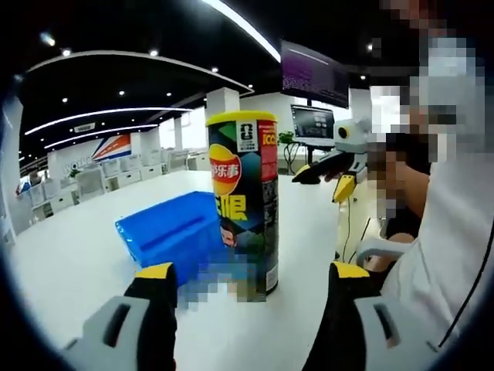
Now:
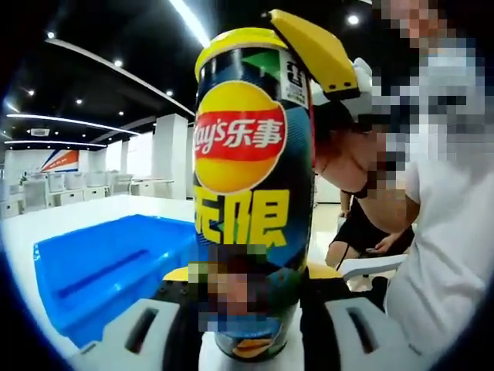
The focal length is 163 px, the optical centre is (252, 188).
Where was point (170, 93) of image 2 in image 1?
[216, 69]
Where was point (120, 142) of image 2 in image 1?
[172, 119]
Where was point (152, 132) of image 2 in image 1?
[204, 107]
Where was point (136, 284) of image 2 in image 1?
[194, 234]
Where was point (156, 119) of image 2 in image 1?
[206, 94]
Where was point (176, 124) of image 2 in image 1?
[227, 98]
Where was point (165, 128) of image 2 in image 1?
[216, 102]
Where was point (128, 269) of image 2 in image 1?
[188, 230]
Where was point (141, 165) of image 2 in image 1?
[197, 138]
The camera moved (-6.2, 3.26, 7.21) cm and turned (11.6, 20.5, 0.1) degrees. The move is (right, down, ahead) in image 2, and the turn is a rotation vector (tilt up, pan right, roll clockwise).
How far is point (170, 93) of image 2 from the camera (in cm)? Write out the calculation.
In image 1: (216, 69)
Lens distortion: too large to triangulate
Depth by eye ≈ 285.8 cm
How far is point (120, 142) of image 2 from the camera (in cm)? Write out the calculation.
In image 1: (172, 119)
Lens distortion: too large to triangulate
Depth by eye ≈ 463.4 cm
